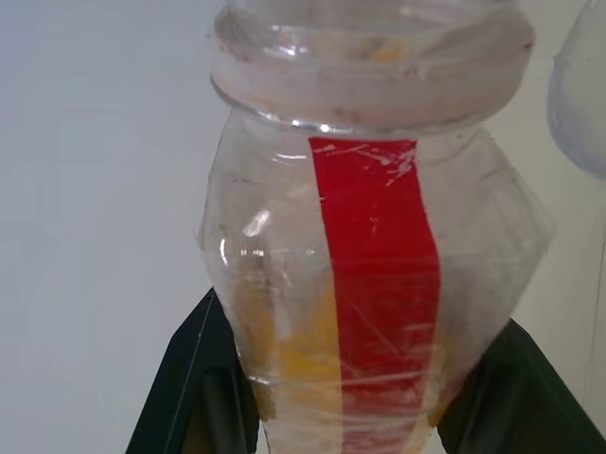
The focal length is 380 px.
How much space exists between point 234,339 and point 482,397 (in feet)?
0.150

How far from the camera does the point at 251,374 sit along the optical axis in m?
0.066

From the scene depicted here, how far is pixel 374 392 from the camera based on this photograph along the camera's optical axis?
63 mm

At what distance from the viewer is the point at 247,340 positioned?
0.063m

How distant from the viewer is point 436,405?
0.069 meters

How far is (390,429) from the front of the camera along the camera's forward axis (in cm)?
6.8

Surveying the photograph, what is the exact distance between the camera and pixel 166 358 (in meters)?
0.063

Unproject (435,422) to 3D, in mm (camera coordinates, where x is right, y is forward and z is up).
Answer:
(26, 72, -38)

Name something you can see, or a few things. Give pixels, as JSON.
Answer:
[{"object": "red label band", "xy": [379, 294]}]

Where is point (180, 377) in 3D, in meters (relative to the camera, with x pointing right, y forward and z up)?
(-0.020, 0.060, -0.024)

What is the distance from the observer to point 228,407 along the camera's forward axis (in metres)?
0.066

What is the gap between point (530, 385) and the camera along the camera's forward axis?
2.43 inches

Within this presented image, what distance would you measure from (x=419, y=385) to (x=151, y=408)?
0.145ft

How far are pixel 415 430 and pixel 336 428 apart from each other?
15 mm

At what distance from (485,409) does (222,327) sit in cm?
5.0
